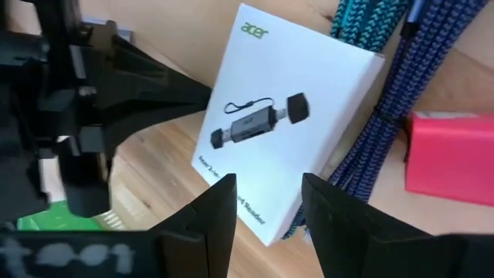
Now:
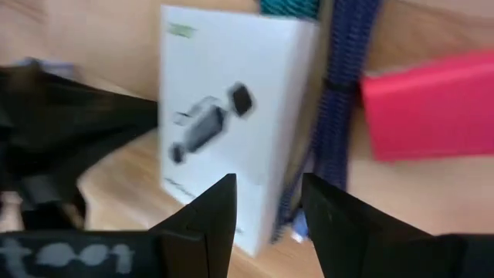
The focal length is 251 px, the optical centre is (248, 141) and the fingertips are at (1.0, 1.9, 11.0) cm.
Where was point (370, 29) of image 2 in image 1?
[431, 75]
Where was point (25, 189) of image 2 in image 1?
[78, 137]
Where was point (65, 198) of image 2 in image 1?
[106, 152]
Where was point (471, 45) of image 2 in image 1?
out of view
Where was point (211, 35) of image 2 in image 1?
[283, 43]
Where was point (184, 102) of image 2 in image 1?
[239, 95]
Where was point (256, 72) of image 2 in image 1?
[319, 88]
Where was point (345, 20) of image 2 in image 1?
[412, 62]
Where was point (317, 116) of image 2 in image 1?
[360, 138]
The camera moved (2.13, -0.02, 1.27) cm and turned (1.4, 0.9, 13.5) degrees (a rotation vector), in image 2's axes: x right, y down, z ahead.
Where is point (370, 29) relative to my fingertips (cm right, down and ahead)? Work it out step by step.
In image 1: (431, 75)
Lens distortion: small
Without the rotation = (431, 75) rotated by (-1.4, -0.9, -13.5) degrees = (404, 43)
Parallax in x = 404 - 370 = 34 px
Pixels from centre = 404 - 248 = 156 px
Depth = (focal length * move right - pixels from centre * move ahead) / parallax = (251 * 2.13 - 156 * 1.27) / 34 = (534.63 - 198.12) / 34 = 336.51 / 34 = 9.9 cm
Right of the camera = (x - centre x) * depth / focal length = (370 - 248) * 9.9 / 251 = 4.8 cm
Down from the camera = (y - centre y) * depth / focal length = (29 - 141) * 9.9 / 251 = -4.4 cm
From the fingertips = (right, down, depth) - fingertips = (4.8, -4.4, 9.9) - (1.0, 1.9, 11.0) = (3.8, -6.3, -1.1) cm
If I closed now, would that point be between the fingertips? no
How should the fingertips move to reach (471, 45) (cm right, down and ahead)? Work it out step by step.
In image 1: out of view, so can't triangulate
Estimated depth: about 9.5 cm
Right of the camera = (x - centre x) * depth / focal length = (471 - 248) * 9.5 / 251 = 8.4 cm
Down from the camera = (y - centre y) * depth / focal length = (45 - 141) * 9.5 / 251 = -3.6 cm
From the fingertips = (right, down, depth) - fingertips = (8.4, -3.6, 9.5) - (1.0, 1.9, 11.0) = (7.4, -5.5, -1.5) cm
If I closed now, would that point be between the fingertips? no
